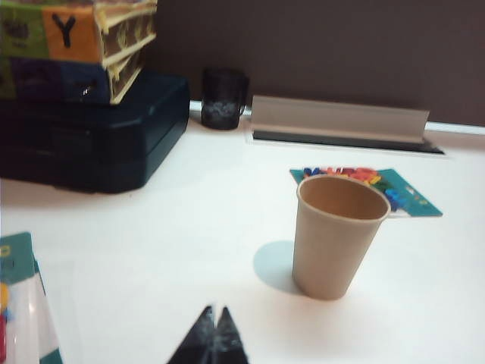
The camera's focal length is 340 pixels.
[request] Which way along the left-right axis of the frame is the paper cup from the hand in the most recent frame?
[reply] right
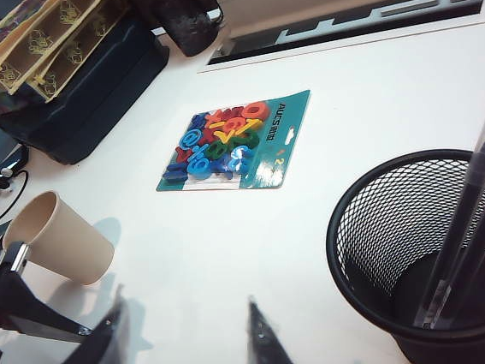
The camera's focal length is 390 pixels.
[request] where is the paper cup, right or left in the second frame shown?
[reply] left
